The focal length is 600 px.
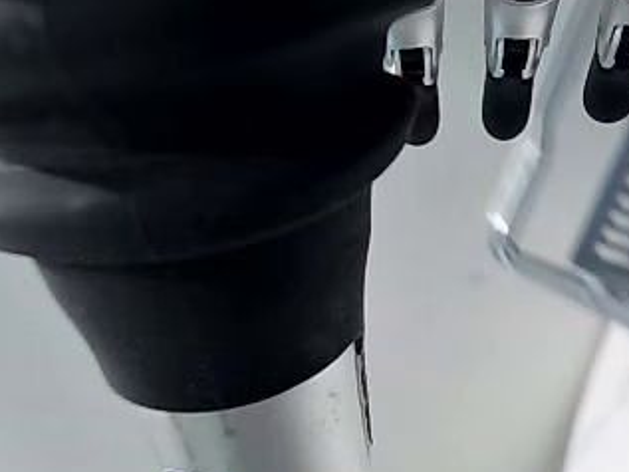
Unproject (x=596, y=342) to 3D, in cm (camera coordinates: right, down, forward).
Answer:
(36.2, 13.7, 72.1)

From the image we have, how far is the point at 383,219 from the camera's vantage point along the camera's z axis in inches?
30.55

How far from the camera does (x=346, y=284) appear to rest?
9.2 centimetres

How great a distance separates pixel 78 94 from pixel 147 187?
0.01m

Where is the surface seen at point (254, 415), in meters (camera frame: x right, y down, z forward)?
(-0.009, 0.028, 0.094)

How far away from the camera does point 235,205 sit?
0.208 feet

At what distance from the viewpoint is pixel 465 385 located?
0.74 m

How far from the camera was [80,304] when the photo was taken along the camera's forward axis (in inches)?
3.23

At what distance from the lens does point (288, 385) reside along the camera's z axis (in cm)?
9.4

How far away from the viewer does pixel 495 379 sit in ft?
2.42

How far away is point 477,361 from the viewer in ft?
2.44

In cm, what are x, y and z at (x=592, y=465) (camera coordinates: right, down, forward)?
(33.4, 27.8, 67.0)

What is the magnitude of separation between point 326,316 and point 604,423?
713 millimetres

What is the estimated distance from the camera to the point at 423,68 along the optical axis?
17.8 centimetres

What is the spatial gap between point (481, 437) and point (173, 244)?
752mm

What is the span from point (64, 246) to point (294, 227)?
23 mm

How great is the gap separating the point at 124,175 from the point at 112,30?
0.57 inches
